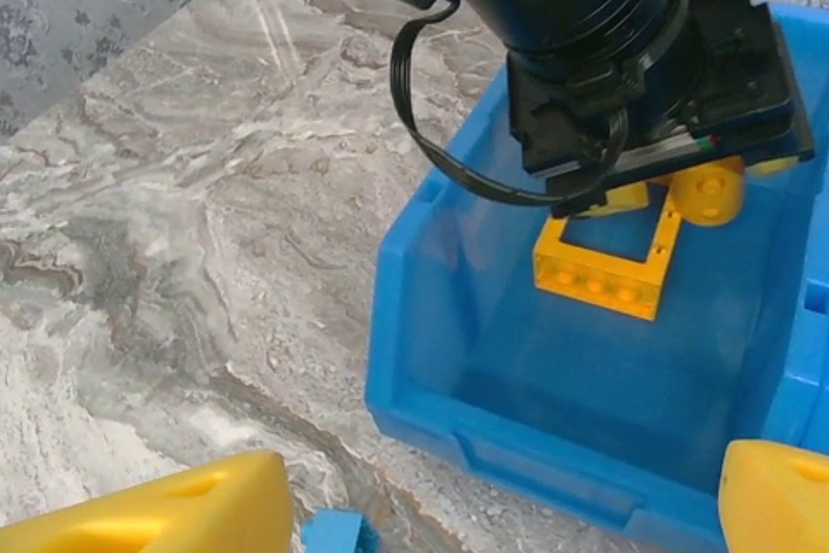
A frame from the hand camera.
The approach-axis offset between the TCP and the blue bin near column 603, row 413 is seventeen centimetres.
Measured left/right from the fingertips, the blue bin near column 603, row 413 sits five centimetres right.
